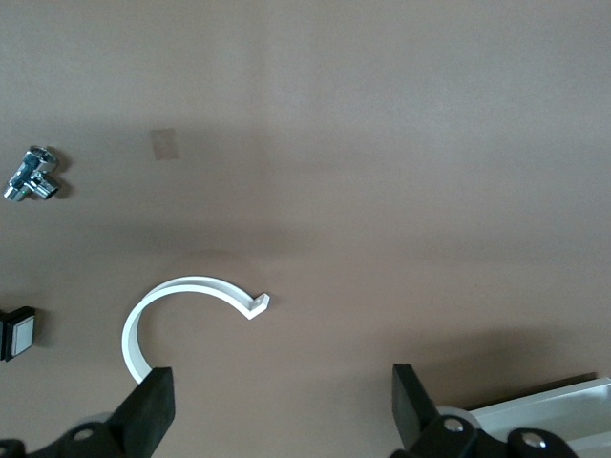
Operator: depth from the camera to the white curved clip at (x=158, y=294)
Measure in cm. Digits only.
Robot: 39.3
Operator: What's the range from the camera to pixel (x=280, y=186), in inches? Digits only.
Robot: 15.1
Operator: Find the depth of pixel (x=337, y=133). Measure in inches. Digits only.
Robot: 14.5
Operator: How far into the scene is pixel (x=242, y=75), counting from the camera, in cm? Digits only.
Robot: 34.9
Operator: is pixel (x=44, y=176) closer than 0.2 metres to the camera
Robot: No.
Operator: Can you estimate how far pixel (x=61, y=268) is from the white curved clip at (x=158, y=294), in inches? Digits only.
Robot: 4.4
